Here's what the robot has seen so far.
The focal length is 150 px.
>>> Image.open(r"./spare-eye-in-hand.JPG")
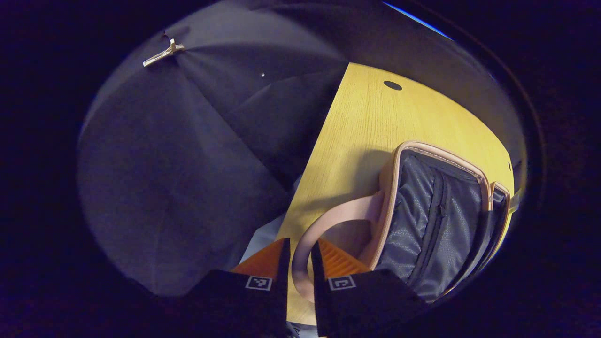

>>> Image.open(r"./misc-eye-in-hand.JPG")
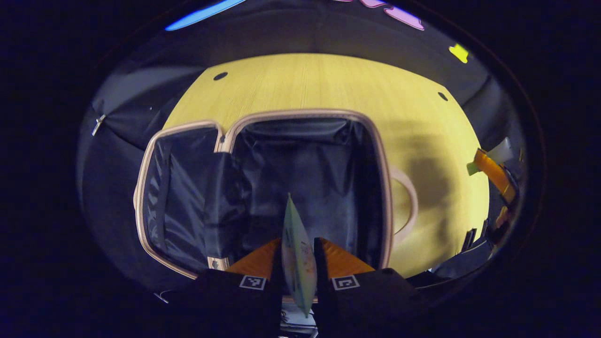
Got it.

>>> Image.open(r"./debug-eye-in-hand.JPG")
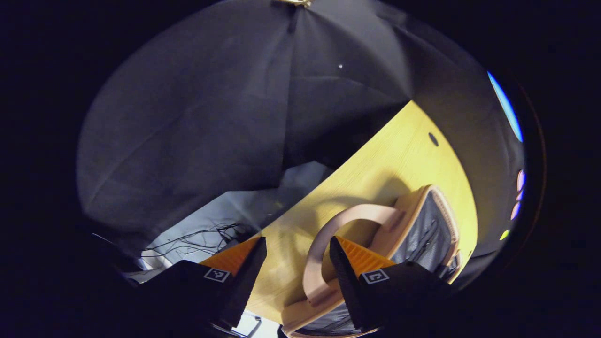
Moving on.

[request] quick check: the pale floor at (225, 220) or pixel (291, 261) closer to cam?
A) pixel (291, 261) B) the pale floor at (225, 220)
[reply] A
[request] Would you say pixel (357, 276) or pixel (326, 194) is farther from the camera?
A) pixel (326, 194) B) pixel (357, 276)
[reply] A
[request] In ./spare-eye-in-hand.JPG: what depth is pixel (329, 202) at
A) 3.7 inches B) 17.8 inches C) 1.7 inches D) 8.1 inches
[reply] D
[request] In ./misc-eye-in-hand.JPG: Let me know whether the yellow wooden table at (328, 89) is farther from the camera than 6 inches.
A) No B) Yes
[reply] B
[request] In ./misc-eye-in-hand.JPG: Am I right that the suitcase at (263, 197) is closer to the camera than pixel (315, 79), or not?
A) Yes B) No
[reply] A
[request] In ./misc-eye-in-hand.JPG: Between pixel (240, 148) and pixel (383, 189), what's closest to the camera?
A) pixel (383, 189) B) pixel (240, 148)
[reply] A
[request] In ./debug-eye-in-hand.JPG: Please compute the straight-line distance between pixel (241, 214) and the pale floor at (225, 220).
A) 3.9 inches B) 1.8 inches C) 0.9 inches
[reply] A
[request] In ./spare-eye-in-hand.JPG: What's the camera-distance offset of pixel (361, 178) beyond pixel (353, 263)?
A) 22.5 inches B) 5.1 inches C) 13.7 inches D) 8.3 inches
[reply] B
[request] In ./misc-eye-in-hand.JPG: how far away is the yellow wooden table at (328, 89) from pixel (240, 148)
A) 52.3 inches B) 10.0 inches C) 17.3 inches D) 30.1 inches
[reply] B
